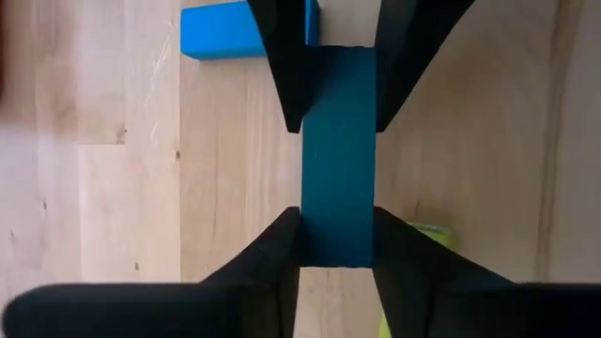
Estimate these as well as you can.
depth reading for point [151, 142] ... 19 cm
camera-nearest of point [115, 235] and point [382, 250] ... point [382, 250]
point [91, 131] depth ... 21 cm
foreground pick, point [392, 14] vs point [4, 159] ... point [392, 14]
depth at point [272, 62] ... 8 cm
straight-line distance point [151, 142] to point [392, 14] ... 17 cm
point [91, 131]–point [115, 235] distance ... 7 cm
